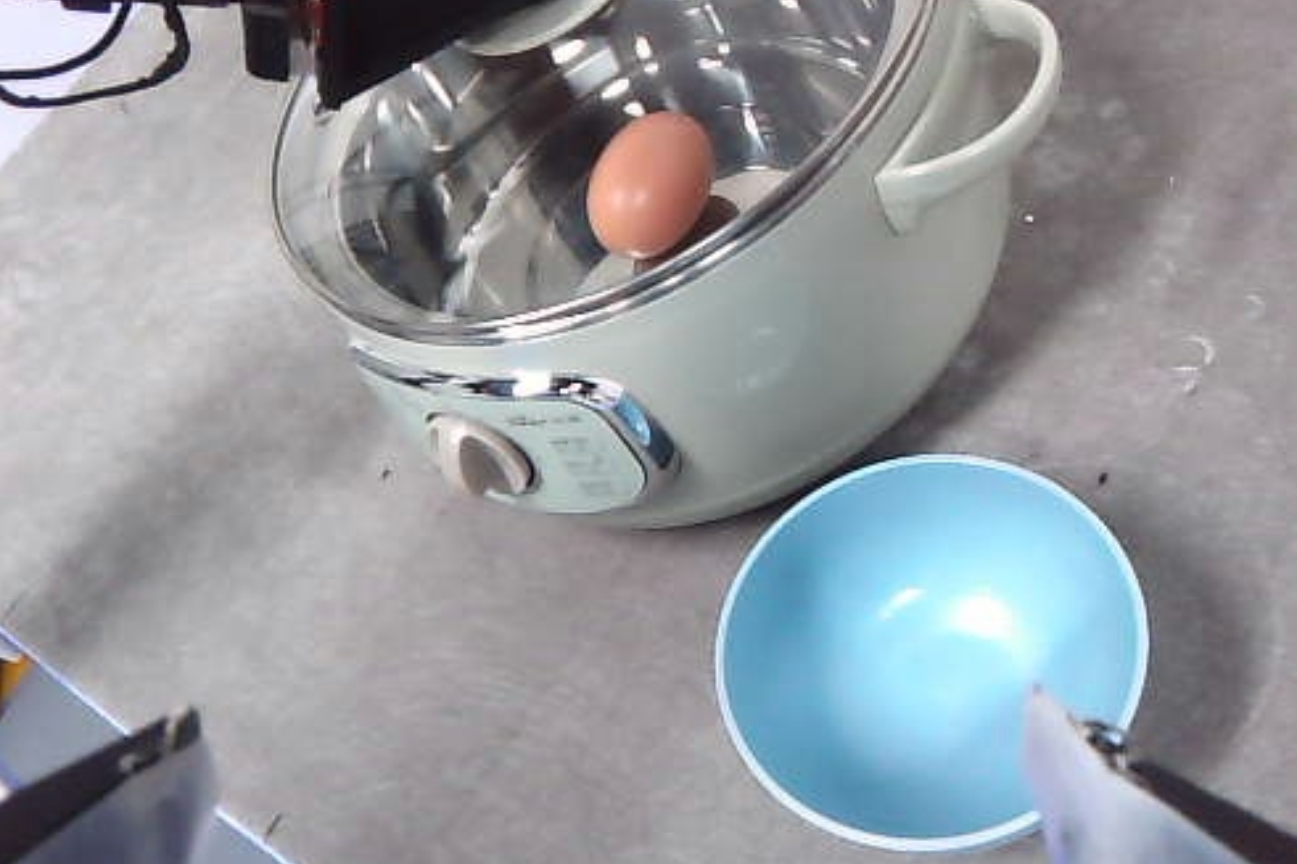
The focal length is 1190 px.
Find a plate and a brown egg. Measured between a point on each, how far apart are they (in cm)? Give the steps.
Plate: at (931, 651), depth ≈ 37.8 cm
Brown egg: at (653, 183), depth ≈ 42.9 cm
Offset across the image ≈ 18.4 cm
Depth offset = 42.9 − 37.8 = 5.1 cm
Total distance = √(offset across the image² + depth offset²) = √(18.4² + 5.1²) = 19.1 cm
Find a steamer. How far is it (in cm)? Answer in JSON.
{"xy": [793, 358], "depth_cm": 35.8}
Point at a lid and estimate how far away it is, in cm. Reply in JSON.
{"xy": [767, 40], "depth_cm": 44.2}
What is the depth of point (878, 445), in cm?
43.6
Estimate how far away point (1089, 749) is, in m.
0.120
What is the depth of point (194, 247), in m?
0.671
